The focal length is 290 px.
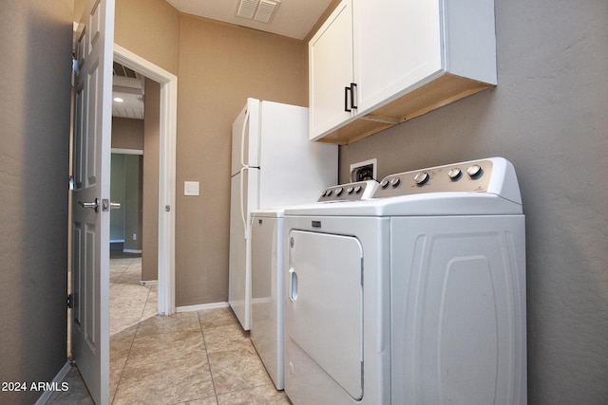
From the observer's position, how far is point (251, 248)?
1984mm

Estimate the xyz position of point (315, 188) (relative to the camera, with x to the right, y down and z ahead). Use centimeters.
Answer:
(9, -11, 226)

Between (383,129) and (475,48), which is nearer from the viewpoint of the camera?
(475,48)

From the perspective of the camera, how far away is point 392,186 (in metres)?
1.40

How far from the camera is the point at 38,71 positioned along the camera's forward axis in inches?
52.8

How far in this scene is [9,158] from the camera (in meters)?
1.14

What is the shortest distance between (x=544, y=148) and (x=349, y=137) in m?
1.25

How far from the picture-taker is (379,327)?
75 centimetres

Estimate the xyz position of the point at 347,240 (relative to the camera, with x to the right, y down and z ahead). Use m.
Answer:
(0.13, 0.12, 0.88)

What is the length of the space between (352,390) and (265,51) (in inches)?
118

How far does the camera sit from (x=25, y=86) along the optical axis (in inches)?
49.0

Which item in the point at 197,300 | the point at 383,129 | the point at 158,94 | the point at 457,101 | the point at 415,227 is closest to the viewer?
the point at 415,227

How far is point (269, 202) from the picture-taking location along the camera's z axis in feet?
6.97

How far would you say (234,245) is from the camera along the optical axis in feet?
8.21

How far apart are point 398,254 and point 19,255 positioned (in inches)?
59.0

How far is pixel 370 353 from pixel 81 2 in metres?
2.61

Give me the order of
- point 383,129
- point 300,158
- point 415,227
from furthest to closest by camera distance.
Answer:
point 300,158
point 383,129
point 415,227

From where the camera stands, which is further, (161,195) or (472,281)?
(161,195)

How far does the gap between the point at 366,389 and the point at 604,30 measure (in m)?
1.24

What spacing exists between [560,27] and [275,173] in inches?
64.1

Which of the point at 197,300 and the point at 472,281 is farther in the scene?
the point at 197,300

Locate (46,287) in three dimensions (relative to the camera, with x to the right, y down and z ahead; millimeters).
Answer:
(-1262, 418, 1418)

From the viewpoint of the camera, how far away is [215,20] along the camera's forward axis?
9.05 ft
